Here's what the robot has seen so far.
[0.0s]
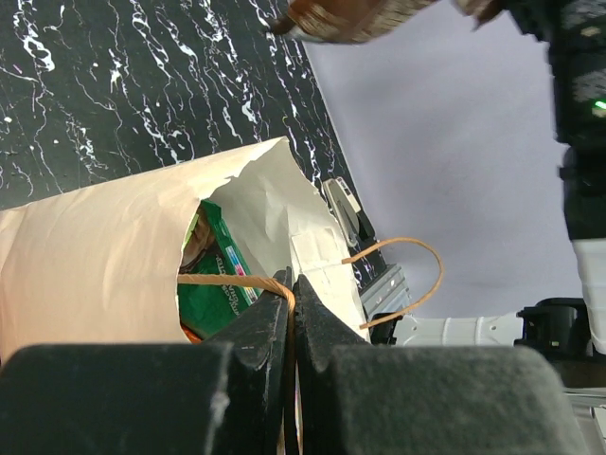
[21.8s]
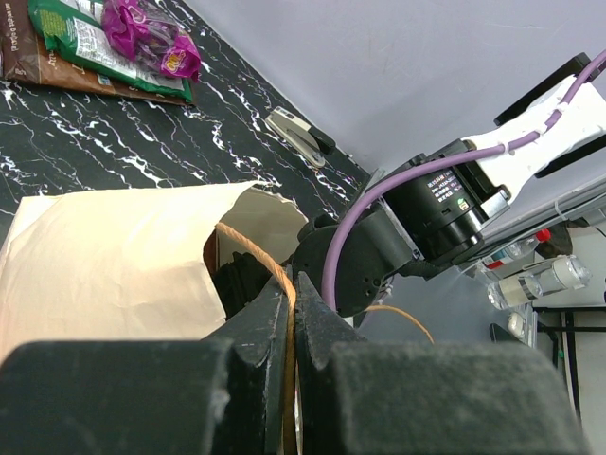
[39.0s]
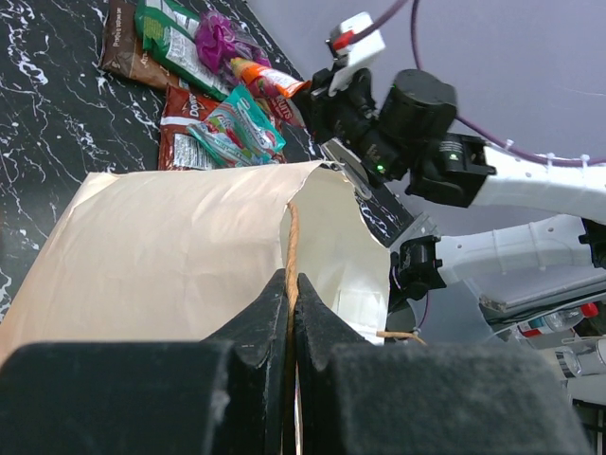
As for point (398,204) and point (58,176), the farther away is point (398,204).
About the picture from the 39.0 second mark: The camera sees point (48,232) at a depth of 43.6cm.
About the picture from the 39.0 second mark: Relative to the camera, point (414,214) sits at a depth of 89.9cm.
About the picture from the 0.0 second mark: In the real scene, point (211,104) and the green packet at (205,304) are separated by 38.3cm, point to point.
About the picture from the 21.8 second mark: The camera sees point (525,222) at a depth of 78.5cm.
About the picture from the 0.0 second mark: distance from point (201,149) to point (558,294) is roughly 71.8cm
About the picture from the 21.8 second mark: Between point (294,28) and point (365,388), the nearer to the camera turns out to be point (365,388).
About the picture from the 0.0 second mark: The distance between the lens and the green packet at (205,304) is 35.3cm.
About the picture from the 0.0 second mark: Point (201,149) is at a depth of 58.2cm.
